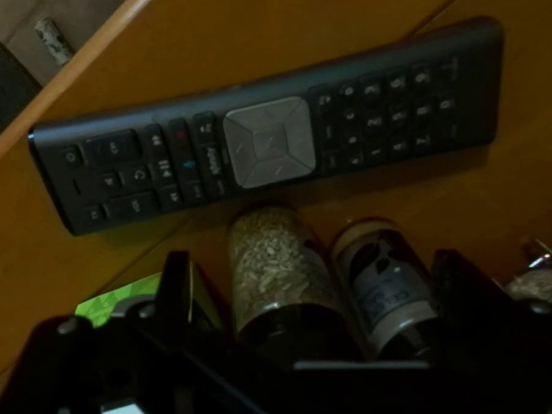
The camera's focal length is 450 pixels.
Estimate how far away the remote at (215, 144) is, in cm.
17.8
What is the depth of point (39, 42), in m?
1.053
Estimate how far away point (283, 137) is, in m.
0.178
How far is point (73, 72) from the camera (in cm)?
19.2
